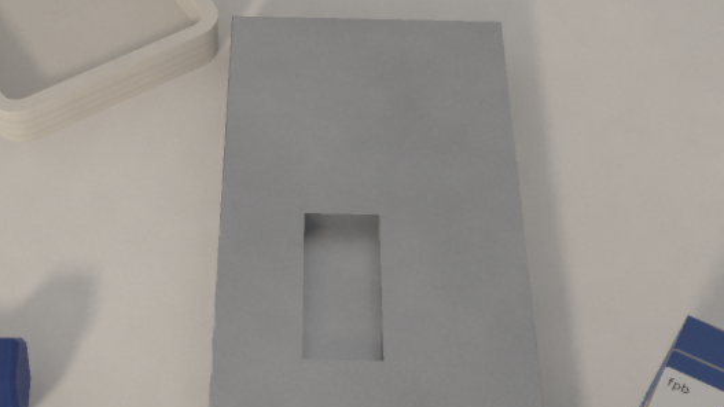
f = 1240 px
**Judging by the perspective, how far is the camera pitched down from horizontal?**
53 degrees

